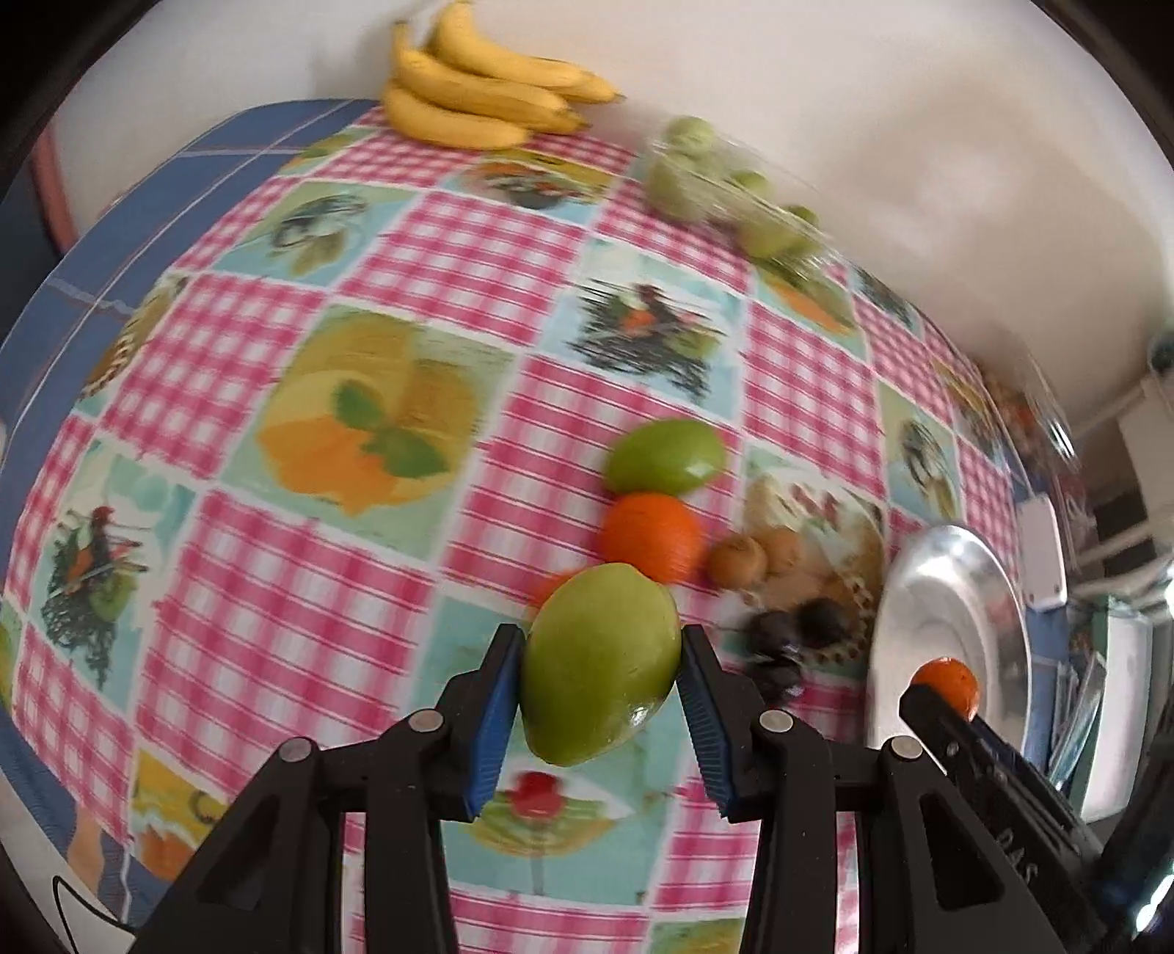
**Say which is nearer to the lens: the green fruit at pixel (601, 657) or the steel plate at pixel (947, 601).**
the green fruit

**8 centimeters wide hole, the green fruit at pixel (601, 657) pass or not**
yes

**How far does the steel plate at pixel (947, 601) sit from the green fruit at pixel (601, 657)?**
approximately 30.0 centimeters

